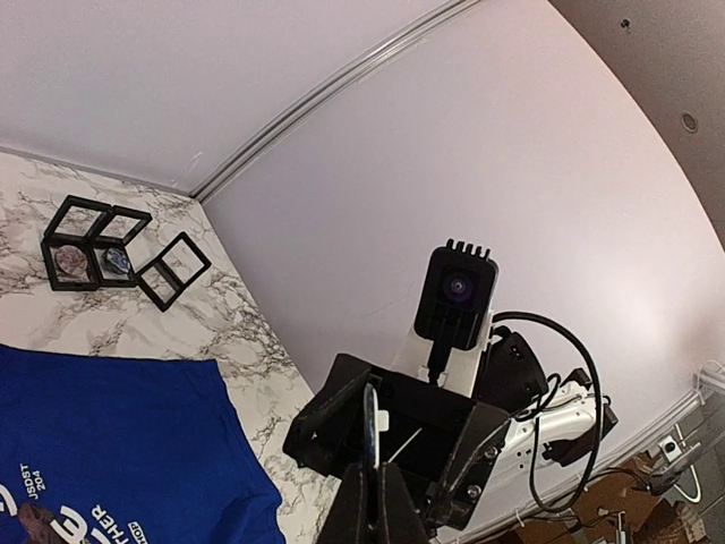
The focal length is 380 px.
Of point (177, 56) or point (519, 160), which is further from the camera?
point (519, 160)

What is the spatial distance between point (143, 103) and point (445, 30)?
25.39 inches

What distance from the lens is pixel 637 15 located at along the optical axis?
1333 mm

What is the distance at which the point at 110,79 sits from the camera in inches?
16.04

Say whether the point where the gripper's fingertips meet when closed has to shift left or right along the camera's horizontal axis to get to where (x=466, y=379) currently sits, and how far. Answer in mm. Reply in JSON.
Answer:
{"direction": "right", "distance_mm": 53}

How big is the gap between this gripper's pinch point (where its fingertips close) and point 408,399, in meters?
0.102

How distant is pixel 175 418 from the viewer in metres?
0.394

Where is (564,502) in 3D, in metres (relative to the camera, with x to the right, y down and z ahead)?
(0.429, 0.493, 0.671)

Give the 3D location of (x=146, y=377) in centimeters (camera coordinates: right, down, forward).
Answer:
(-26.6, 11.7, 39.1)

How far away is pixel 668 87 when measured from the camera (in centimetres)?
146.0

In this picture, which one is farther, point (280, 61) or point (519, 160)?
point (519, 160)

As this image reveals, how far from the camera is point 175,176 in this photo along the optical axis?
2.313 feet

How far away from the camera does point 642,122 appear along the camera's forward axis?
646mm

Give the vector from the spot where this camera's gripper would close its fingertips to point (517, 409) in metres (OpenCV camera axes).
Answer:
(0.109, 0.045, 0.168)

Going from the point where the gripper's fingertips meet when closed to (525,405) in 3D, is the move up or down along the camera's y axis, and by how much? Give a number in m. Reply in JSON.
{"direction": "down", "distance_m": 0.041}

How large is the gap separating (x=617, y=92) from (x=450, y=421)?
2.774 ft

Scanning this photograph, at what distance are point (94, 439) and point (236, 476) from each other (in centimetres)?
19.3

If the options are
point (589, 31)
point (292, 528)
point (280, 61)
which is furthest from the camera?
point (589, 31)

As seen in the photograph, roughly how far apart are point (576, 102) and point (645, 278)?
0.400 metres

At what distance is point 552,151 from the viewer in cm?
69.3

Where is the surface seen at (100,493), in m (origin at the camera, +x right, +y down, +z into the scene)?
(-0.245, 0.194, 0.249)

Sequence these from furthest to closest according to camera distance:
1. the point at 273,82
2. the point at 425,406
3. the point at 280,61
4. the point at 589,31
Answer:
1. the point at 589,31
2. the point at 273,82
3. the point at 280,61
4. the point at 425,406

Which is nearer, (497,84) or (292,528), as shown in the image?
(292,528)

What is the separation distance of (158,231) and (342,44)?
50.7 centimetres

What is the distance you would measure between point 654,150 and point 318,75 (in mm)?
747

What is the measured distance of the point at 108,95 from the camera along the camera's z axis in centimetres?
42.7

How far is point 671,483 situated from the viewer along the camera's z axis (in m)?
0.476
